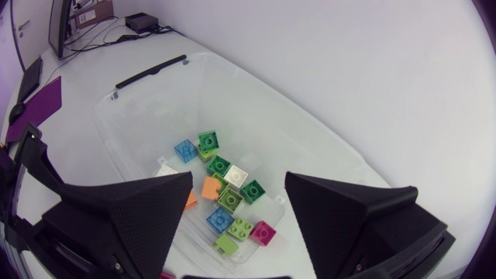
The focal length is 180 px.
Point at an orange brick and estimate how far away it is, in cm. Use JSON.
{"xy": [211, 189], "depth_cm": 27.3}
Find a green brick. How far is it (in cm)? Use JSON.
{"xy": [240, 229], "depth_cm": 24.0}
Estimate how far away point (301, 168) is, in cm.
23.0
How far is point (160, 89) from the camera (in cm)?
21.5
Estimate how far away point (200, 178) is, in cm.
30.4
